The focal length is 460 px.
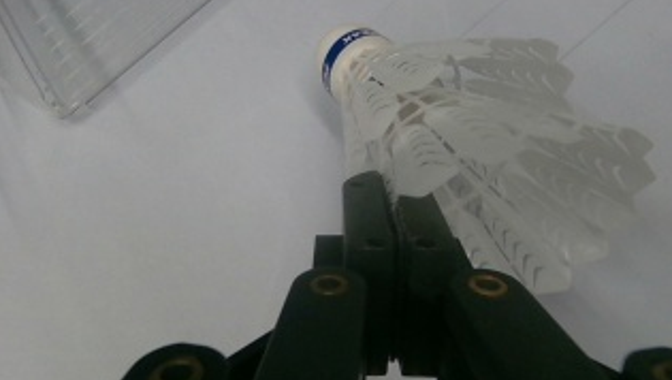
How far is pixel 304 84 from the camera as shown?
17.8cm

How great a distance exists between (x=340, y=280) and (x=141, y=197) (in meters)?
0.131

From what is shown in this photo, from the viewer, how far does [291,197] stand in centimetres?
16.5

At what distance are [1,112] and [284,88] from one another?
0.139m

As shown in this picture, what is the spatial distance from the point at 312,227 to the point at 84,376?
99 millimetres

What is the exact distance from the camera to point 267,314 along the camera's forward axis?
154mm

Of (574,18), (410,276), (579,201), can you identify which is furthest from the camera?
(574,18)

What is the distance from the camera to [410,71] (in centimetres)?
11.9

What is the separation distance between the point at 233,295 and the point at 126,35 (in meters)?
0.129

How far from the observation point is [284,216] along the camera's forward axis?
163 millimetres

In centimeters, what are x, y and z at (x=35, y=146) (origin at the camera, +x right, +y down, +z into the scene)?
(-13.1, -1.9, 20.3)

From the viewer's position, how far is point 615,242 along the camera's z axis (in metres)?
0.125

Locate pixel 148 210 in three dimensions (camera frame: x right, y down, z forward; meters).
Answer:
(-0.072, 0.008, 0.179)

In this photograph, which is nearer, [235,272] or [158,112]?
[235,272]

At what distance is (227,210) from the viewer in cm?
17.0

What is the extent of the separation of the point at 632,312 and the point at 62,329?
193mm

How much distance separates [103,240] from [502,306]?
0.528 feet

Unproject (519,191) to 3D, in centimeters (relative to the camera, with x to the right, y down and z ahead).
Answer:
(5.0, 0.0, 12.5)

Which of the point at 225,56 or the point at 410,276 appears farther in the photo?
the point at 225,56

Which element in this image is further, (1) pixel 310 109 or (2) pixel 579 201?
(1) pixel 310 109

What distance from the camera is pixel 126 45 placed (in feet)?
0.674

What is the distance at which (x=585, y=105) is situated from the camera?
14.8cm

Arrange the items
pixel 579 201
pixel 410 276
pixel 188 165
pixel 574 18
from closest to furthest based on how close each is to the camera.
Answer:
pixel 410 276
pixel 579 201
pixel 574 18
pixel 188 165
